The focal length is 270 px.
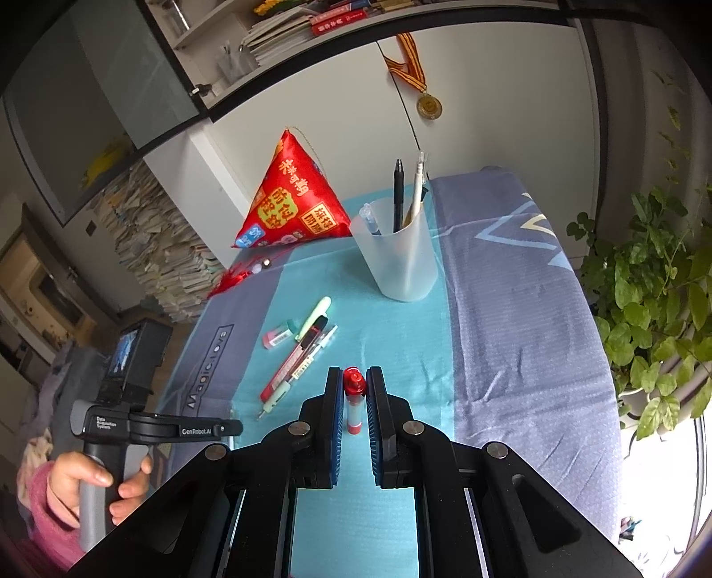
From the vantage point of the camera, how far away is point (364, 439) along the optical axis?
0.708ft

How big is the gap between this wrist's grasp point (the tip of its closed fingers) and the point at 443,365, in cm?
13.4

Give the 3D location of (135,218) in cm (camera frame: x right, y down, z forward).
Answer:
(-102.6, -40.1, 93.9)

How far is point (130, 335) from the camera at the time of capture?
177mm

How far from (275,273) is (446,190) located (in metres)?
0.324

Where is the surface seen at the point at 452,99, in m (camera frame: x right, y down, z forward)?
(0.231, -0.477, 0.477)

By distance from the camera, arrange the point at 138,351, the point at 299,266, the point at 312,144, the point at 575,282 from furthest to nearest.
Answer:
the point at 312,144 > the point at 299,266 > the point at 575,282 > the point at 138,351

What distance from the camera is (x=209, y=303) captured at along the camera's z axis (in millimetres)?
481

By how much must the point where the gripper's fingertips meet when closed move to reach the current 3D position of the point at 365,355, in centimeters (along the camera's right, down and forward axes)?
(1.1, 1.6, 14.8)

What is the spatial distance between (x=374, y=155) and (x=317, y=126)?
0.552 ft

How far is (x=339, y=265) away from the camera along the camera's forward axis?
393mm

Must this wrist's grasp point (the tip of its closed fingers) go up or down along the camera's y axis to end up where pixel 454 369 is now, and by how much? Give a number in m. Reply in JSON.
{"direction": "down", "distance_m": 0.022}

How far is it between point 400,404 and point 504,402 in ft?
0.479

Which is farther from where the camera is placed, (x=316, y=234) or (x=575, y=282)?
(x=316, y=234)

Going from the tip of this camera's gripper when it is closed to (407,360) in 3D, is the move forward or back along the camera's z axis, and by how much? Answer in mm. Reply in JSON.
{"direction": "forward", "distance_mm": 124}

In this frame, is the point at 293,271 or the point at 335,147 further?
the point at 335,147

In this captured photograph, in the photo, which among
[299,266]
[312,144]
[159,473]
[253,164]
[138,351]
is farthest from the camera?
[253,164]

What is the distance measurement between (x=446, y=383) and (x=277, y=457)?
18.9 cm

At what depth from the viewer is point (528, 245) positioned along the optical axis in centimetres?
27.9

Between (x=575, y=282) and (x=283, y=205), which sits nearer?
(x=575, y=282)

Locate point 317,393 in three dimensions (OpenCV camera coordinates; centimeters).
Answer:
(-3.6, 9.1, 26.6)

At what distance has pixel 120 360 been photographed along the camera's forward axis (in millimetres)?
153

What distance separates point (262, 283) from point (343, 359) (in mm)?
235

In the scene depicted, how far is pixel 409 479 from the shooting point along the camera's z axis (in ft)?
0.220

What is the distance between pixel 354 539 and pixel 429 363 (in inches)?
6.74

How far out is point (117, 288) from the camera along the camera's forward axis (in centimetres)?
211.8

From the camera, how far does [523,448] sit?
15.7 centimetres
